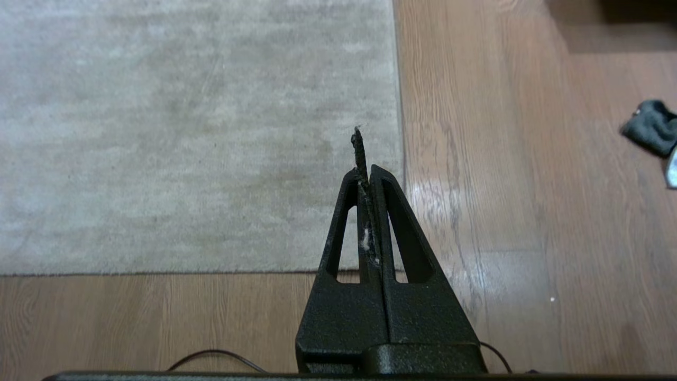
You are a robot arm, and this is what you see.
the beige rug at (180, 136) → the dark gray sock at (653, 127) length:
1067 mm.
